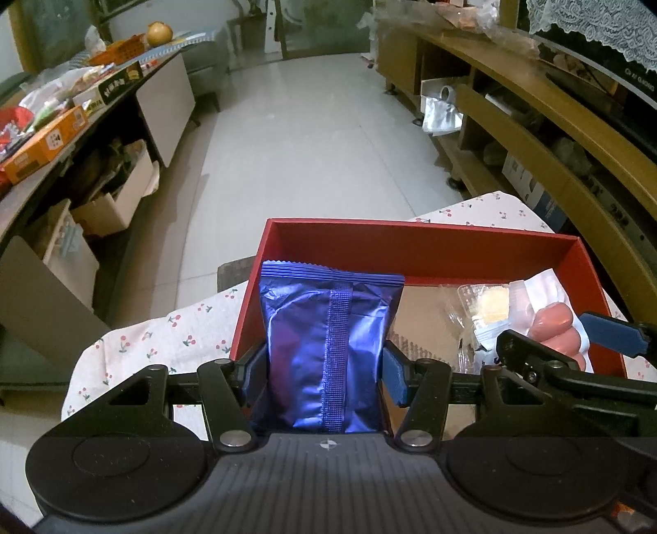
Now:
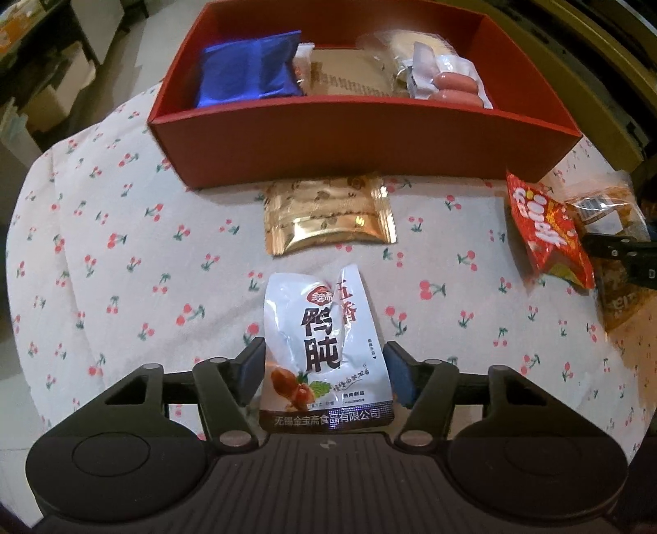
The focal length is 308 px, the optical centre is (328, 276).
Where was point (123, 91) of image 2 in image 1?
[188, 198]
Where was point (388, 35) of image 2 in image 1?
[473, 297]
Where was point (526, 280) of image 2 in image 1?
out of view
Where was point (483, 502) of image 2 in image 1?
on the gripper
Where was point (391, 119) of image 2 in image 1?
hidden
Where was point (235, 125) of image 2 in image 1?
hidden
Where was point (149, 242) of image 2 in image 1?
hidden
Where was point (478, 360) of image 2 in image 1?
out of view
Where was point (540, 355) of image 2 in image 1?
out of view
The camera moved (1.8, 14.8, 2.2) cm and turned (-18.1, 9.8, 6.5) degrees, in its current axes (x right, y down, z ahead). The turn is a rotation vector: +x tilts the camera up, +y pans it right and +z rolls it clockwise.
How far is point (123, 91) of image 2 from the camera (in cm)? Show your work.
Same point in image 1: (188, 198)
Lens distortion: too large to triangulate
Estimated depth ≈ 64.0 cm
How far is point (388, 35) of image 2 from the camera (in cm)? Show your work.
Same point in image 1: (473, 297)
Lens distortion: too large to triangulate
Estimated depth ≈ 20.6 cm
